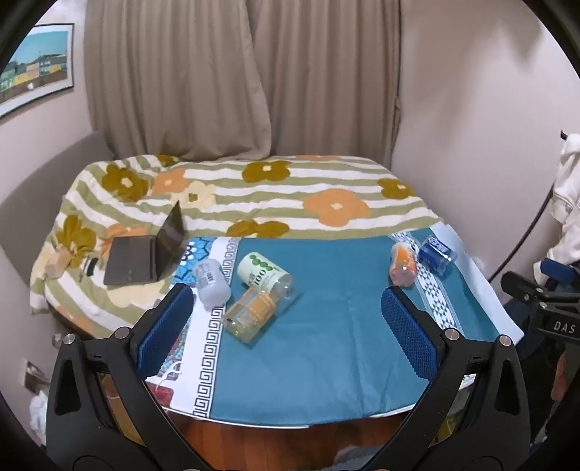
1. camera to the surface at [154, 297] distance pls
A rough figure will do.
0.59 metres.
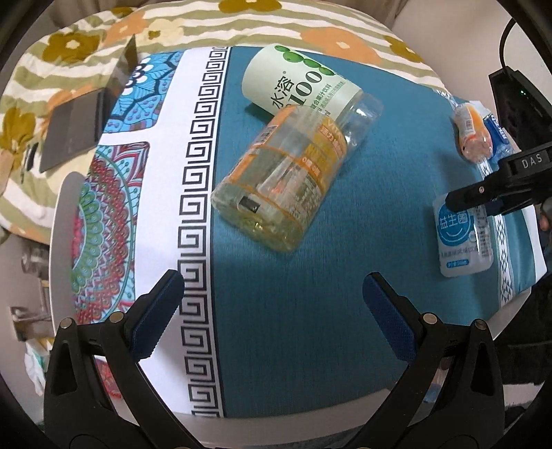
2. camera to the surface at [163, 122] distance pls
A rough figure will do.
0.17 metres.
